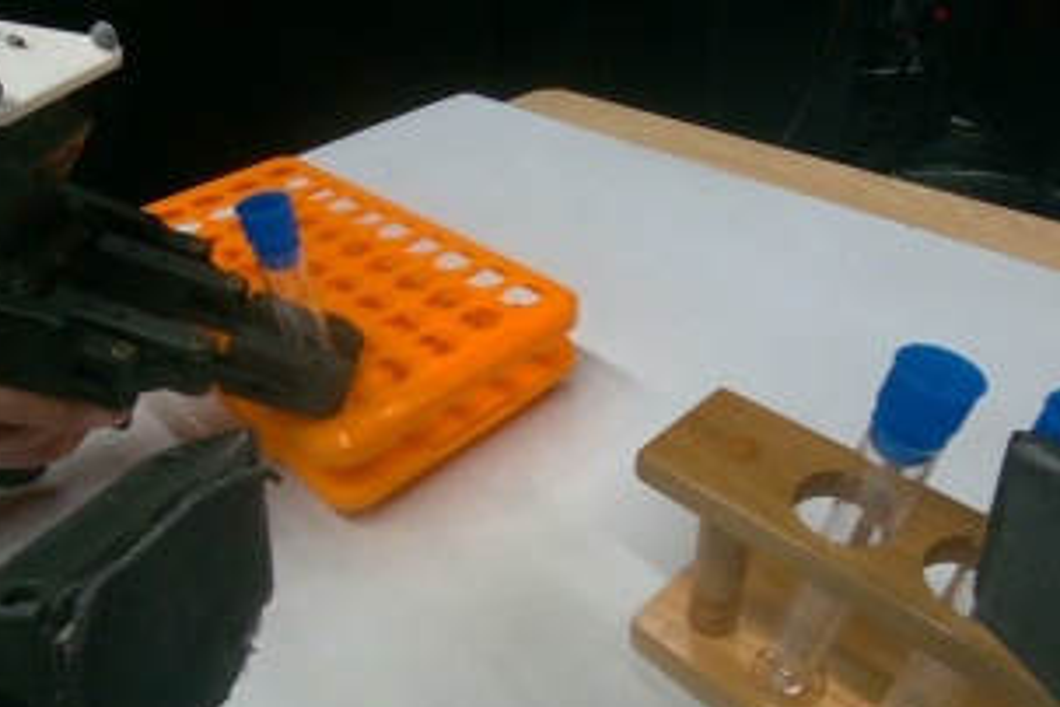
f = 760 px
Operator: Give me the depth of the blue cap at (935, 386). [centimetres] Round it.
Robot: Roughly 13 centimetres.
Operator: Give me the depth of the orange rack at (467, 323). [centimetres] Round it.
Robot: Roughly 30 centimetres.
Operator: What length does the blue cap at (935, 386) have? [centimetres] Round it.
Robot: Roughly 2 centimetres.
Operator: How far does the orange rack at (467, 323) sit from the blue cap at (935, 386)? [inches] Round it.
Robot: Roughly 8 inches.
